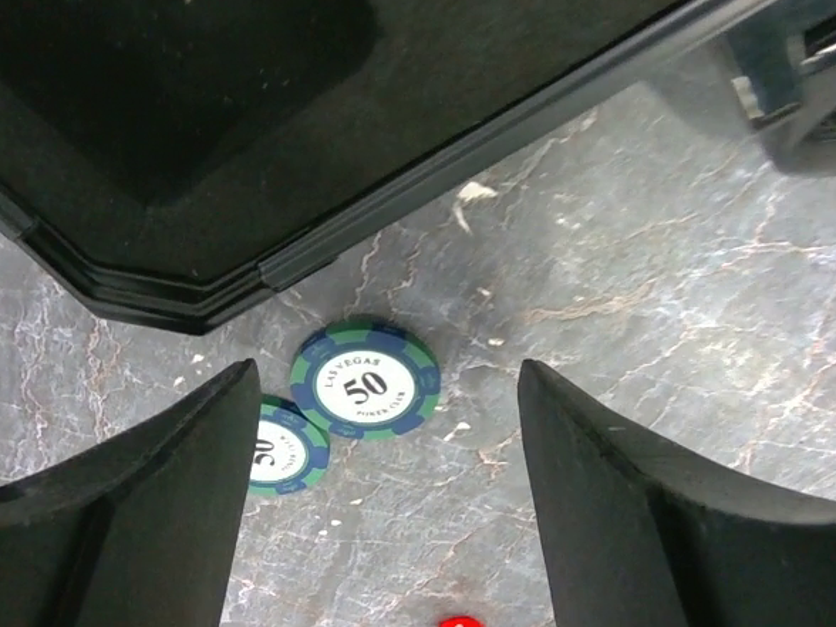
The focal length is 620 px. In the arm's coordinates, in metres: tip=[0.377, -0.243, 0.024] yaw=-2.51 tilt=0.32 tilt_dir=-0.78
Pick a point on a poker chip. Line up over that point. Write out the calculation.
Poker chip: at (363, 370)
Where the gripper would land: (390, 351)
Gap right in the picture ≈ -0.008 m
Gap up in the picture ≈ -0.007 m
Picture right, in the arm's axes = (cos(yaw), sin(yaw)) = (cos(-2.51), sin(-2.51)) = (-0.807, -0.590)
Picture up, in the arm's axes = (-sin(yaw), cos(yaw)) = (0.590, -0.807)
Move = gap right · picture right + gap up · picture up = -0.008 · (-0.807, -0.590) + (-0.007) · (0.590, -0.807) = (0.002, 0.010) m
Goal = tip + move = (0.377, -0.243) + (0.002, 0.010) = (0.379, -0.233) m
Length of the move = √(0.002² + 0.010²) = 0.010 m
Lined up to begin with (within 0.02 m)? 0.010 < 0.02, so yes
